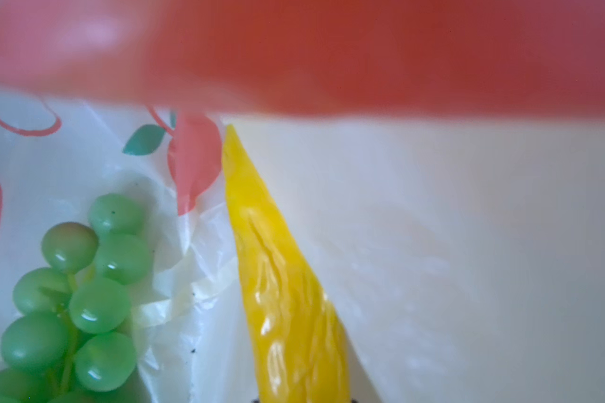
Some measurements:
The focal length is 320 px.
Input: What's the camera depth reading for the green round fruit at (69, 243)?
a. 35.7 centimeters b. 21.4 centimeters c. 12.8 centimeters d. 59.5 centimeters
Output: c
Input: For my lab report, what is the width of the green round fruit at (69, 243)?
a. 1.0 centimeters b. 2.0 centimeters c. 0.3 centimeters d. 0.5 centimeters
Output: b
